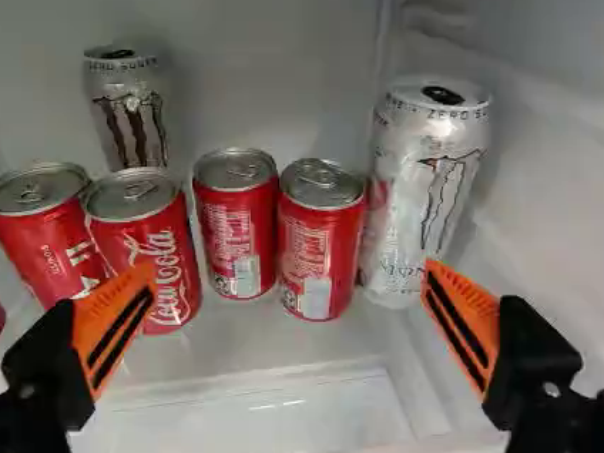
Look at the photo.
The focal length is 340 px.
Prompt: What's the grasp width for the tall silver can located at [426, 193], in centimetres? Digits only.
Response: 5.4

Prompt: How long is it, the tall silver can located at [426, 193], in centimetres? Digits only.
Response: 14.8

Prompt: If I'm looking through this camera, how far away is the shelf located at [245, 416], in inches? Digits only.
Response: 14.4

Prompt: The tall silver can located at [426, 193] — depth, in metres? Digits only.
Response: 0.194

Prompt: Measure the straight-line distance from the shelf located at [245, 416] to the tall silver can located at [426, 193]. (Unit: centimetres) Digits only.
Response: 32.1

